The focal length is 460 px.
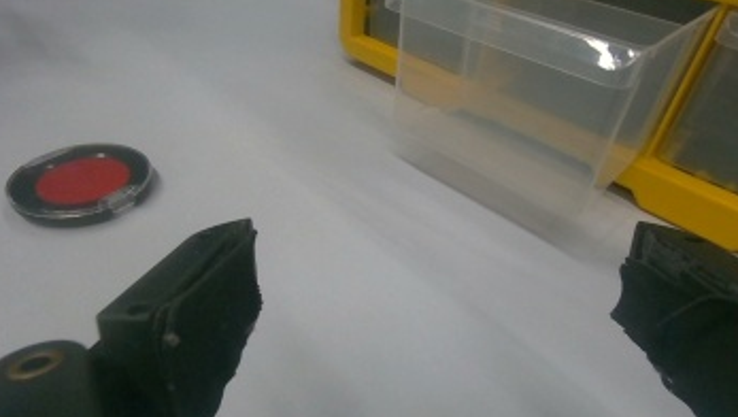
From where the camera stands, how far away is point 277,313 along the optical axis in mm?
186

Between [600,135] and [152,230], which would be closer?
[600,135]

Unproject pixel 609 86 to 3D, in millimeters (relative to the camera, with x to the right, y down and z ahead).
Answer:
(84, -43, 159)

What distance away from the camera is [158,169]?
0.259 metres

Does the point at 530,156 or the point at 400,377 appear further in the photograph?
the point at 530,156

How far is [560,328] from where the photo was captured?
0.187 meters

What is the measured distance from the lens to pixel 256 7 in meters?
0.499

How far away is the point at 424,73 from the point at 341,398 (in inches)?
6.15

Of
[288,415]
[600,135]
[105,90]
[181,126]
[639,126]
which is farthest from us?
[105,90]

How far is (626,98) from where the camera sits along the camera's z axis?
17.1 centimetres

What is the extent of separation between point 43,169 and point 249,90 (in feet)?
0.483

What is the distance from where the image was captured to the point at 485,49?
0.200m

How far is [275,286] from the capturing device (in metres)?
0.197

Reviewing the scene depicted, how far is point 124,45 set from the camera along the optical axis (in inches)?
15.50

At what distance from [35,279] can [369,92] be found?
24.2 centimetres

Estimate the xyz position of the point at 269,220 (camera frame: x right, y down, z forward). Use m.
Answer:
(-0.049, 0.006, 0.231)

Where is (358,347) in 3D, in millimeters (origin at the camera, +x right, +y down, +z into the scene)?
(-4, 53, 175)

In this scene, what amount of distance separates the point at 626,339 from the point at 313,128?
215mm

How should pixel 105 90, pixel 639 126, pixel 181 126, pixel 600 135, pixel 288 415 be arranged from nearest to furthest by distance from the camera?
pixel 288 415 < pixel 600 135 < pixel 639 126 < pixel 181 126 < pixel 105 90

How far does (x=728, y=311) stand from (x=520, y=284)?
0.143 metres

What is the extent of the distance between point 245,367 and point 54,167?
15.7 cm

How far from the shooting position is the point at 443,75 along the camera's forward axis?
8.79 inches

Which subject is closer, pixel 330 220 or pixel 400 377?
pixel 400 377
